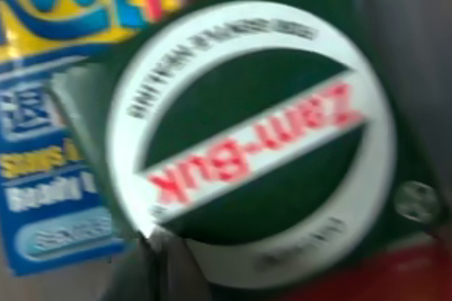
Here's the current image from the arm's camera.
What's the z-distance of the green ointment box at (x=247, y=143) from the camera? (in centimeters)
9.9
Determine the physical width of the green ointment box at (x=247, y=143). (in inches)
2.3
